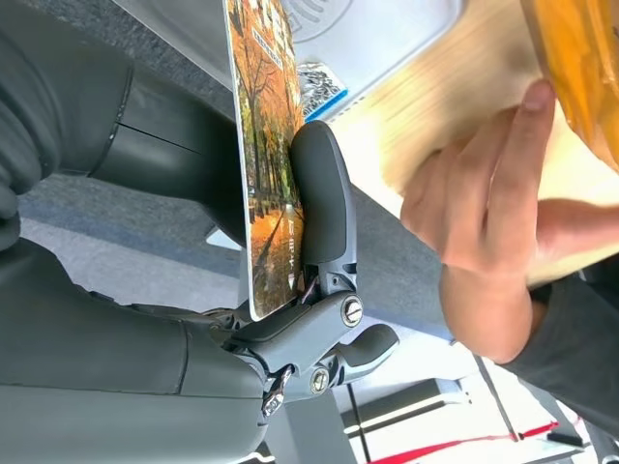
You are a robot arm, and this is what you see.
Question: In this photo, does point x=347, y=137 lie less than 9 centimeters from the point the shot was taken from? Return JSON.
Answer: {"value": false}

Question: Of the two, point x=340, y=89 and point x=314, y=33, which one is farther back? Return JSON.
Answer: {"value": "point x=340, y=89"}

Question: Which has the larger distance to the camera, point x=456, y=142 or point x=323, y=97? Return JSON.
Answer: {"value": "point x=456, y=142"}

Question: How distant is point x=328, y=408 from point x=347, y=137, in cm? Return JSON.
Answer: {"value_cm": 104.8}

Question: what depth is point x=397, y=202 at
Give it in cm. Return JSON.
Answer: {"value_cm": 27.7}

